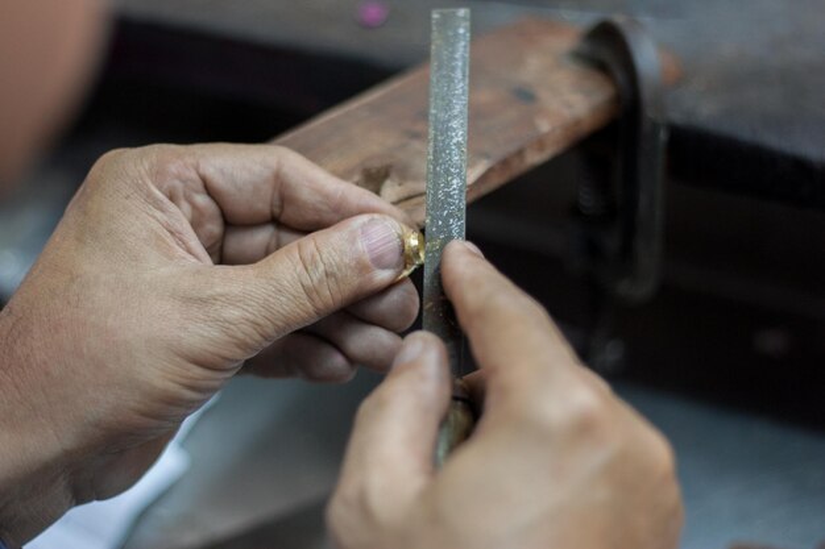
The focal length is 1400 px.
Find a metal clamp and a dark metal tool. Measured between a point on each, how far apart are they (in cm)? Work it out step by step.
Metal clamp: pixel (634, 171), depth ≈ 59.8 cm
Dark metal tool: pixel (447, 199), depth ≈ 50.8 cm
Difference in the image plane ≈ 8.4 cm
Depth difference = 59.8 − 50.8 = 9.0 cm
Distance = √(difference in the image plane² + depth difference²) = √(8.4² + 9.0²) = 12.3 cm
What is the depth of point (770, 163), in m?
0.590
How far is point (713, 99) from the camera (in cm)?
61.7
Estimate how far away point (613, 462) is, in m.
0.409
